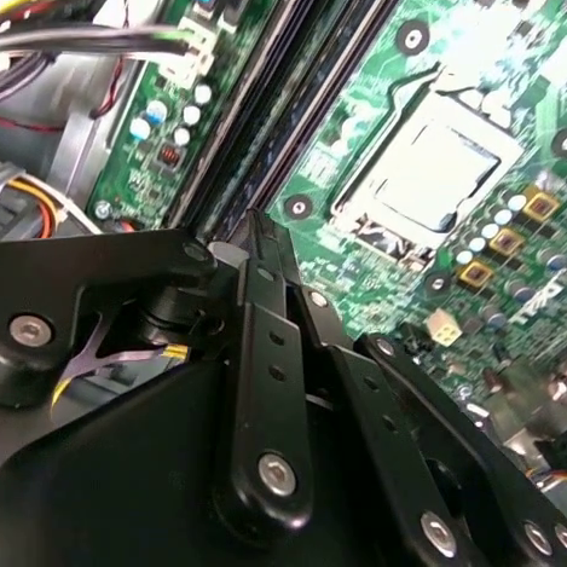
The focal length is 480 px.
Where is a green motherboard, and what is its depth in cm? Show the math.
Pixel: (175, 108)
Opposite edges: (141, 78), (220, 117)
Apparent size = √((220 - 141)² + (117 - 78)²) = 88 px
Physical size ≈ 3.4 cm
Distance = focal length × physical size / apparent size = 480 × 3.4 / 88 = 18.5 cm
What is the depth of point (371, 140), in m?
0.188
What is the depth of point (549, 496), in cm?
21.9
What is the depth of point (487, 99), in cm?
17.5
